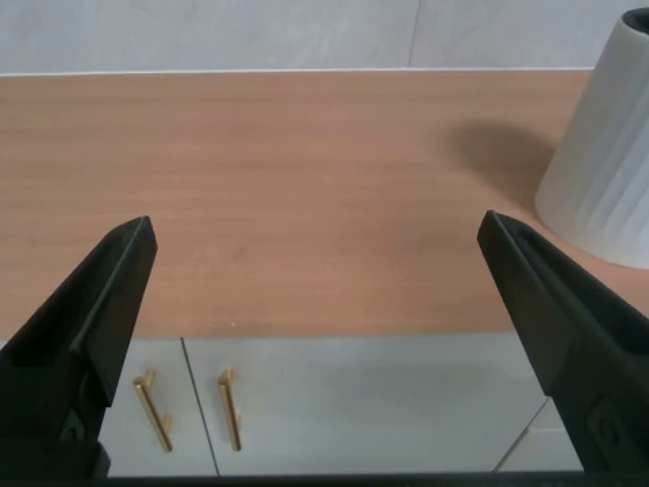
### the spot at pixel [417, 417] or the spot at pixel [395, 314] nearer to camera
spot at pixel [395, 314]

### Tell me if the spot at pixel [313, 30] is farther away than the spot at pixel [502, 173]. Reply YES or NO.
YES

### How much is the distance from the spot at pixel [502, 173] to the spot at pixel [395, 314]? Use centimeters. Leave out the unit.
29.1

